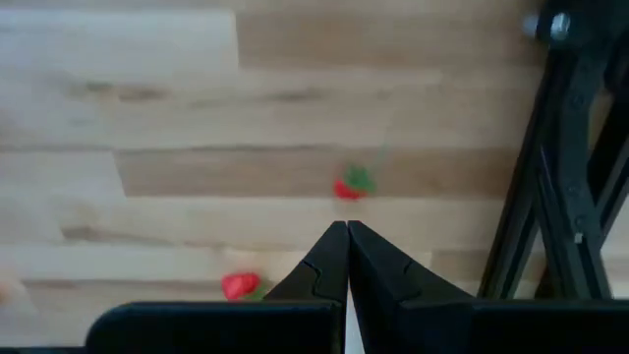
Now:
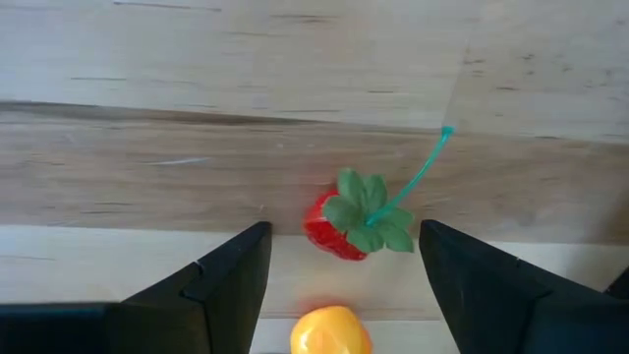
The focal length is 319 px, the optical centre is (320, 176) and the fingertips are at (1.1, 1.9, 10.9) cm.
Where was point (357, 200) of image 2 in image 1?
[353, 175]
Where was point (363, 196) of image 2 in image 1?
[356, 174]
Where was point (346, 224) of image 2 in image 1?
[350, 182]
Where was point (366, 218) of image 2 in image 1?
[359, 182]
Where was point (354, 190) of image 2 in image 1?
[352, 172]
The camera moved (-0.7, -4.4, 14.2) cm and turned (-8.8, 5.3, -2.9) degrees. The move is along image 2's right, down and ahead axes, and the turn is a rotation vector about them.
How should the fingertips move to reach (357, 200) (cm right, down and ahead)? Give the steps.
Match in image 1: (353, 175)
Lens distortion: small
Without the rotation = (353, 175) rotated by (8.8, -5.3, 2.9) degrees = (325, 127)
Shift in y = 127 - 200 = -73 px
Pixels from centre = 127 - 176 = -49 px
Depth = (focal length × move down - pixels from centre × move ahead) / shift = (319 × (-4.4) - (-49) × 14.2) / (-73) = (-1403.6 - (-695.8)) / (-73) = -707.8 / (-73) = 9.7 cm
Right of the camera = (x - centre x) × depth / focal length = (357 - 320) × 9.7 / 319 = 1.1 cm
Down from the camera = (y - centre y) × depth / focal length = (200 - 176) × 9.7 / 319 = 0.7 cm
Offset = (right, down, depth) - fingertips = (1.1, 0.7, 9.7) - (1.1, 1.9, 10.9) = (0.0, -1.2, -1.2) cm
Would closing now pinch that exact spot? maybe
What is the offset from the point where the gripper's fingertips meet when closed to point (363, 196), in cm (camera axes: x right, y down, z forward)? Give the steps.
Match in image 1: (356, 174)
Lens distortion: small
Without the rotation = (356, 174) rotated by (8.8, -5.3, 2.9) degrees = (328, 126)
Shift in y = 126 - 196 = -70 px
Pixels from centre = 126 - 176 = -50 px
Depth = (focal length × move down - pixels from centre × move ahead) / shift = (319 × (-4.4) - (-50) × 14.2) / (-70) = (-1403.6 - (-710)) / (-70) = -693.6 / (-70) = 9.9 cm
Right of the camera = (x - centre x) × depth / focal length = (363 - 320) × 9.9 / 319 = 1.3 cm
Down from the camera = (y - centre y) × depth / focal length = (196 - 176) × 9.9 / 319 = 0.6 cm
Offset = (right, down, depth) - fingertips = (1.3, 0.6, 9.9) - (1.1, 1.9, 10.9) = (0.2, -1.3, -1.0) cm
Would closing now pinch that exact spot? maybe
